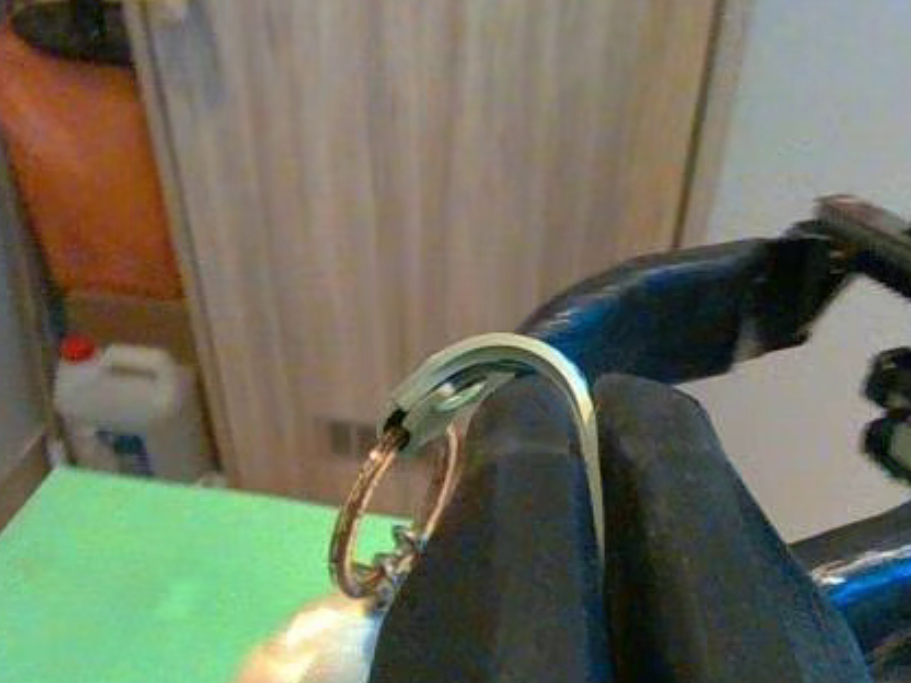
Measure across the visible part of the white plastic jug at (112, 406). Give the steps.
Physical size: about 17.3 cm
Opposite edges: (52, 397), (202, 420)
Size in pixels = sqrt((202 - 52)^2 + (420 - 397)^2) = 152 px
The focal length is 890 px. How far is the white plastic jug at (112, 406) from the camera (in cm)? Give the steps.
Distance = focal length * physical size / size in pixels = 890 * 17.3 / 152 = 101.3 cm
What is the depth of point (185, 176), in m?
0.869
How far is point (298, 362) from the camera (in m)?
0.985
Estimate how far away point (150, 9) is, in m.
0.764
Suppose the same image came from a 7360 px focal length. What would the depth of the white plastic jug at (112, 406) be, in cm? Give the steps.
Distance = focal length * physical size / size in pixels = 7360 * 17.3 / 152 = 837.7 cm
